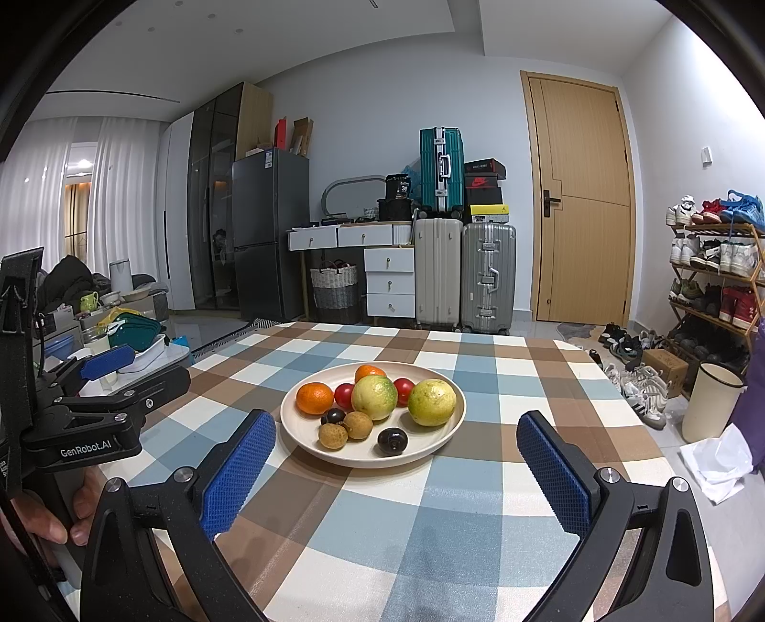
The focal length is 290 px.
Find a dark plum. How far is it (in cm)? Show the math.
Pixel: (393, 441)
Edges: (377, 441), (408, 441)
Apparent size = 408 - 377 = 31 px
Physical size ≈ 2.8 cm
Distance from the camera = focal length × physical size / apparent size = 290 × 2.8 / 31 = 26.2 cm
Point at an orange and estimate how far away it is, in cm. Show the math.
Pixel: (314, 398)
Edges: (313, 415), (316, 382)
Apparent size = √((316 - 313)² + (415 - 382)²) = 33 px
Physical size ≈ 3.6 cm
Distance from the camera = focal length × physical size / apparent size = 290 × 3.6 / 33 = 31.6 cm
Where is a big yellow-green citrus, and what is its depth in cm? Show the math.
Pixel: (374, 397)
Edges: (354, 384), (395, 407)
Apparent size = √((395 - 354)² + (407 - 384)²) = 47 px
Physical size ≈ 4.8 cm
Distance from the camera = focal length × physical size / apparent size = 290 × 4.8 / 47 = 29.6 cm
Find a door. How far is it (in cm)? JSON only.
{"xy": [581, 201], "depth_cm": 183.6}
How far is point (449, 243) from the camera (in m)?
1.778
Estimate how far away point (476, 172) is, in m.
1.761
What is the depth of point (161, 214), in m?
2.420
